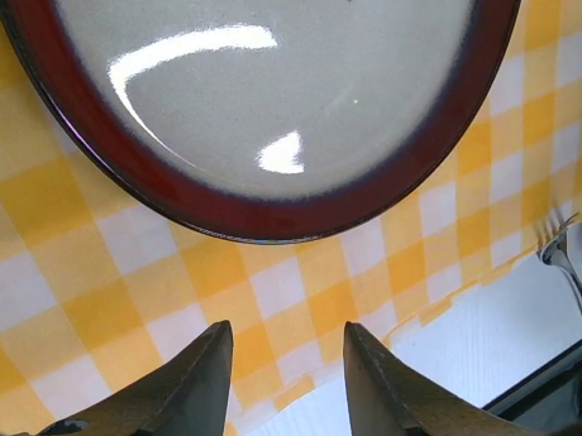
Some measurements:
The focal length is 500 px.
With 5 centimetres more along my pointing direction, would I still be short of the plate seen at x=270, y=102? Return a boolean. true
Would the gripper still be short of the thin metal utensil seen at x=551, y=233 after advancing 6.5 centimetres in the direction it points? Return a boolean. true
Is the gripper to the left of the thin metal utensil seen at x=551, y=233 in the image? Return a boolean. true
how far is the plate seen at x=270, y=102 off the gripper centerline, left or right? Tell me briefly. 0.7 centimetres left, approximately.
